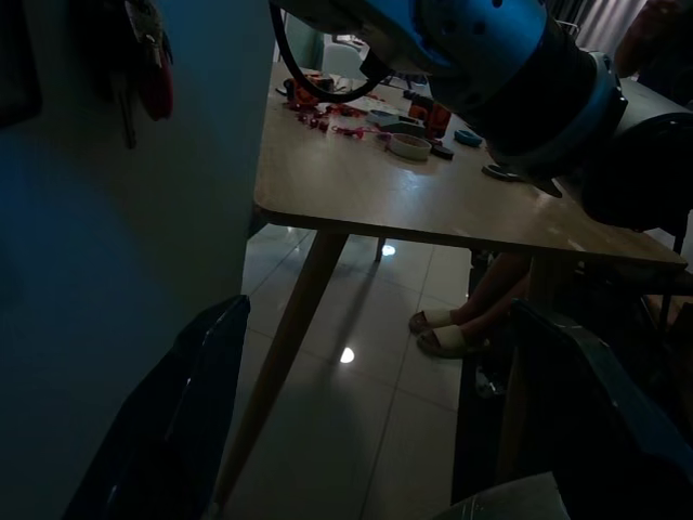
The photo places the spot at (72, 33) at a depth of 203 millimetres.
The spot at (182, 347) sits 81 millimetres from the camera.
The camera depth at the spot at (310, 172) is 627 millimetres.
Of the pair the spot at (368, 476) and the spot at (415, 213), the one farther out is the spot at (368, 476).
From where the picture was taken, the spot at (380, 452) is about 1017 millimetres away.
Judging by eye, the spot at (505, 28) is 172 millimetres from the camera.
